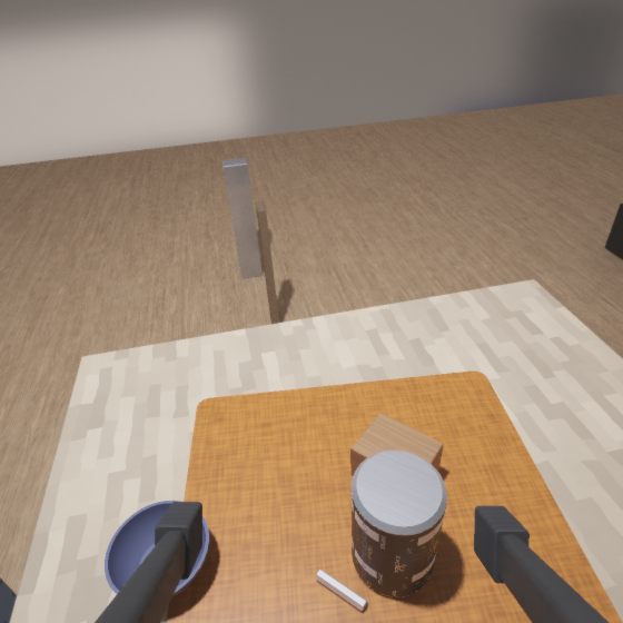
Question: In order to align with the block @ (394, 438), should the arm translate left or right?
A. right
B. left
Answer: A. right

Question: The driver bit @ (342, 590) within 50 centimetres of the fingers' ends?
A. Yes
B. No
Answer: A. Yes

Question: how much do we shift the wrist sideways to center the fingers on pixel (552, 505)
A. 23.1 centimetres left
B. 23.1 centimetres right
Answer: B. 23.1 centimetres right

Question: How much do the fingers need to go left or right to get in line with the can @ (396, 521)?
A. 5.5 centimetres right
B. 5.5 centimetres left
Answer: A. 5.5 centimetres right

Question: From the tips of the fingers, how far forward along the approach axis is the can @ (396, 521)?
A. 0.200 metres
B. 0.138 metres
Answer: A. 0.200 metres

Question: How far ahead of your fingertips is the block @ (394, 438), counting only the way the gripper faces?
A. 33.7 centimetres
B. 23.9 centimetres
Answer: A. 33.7 centimetres

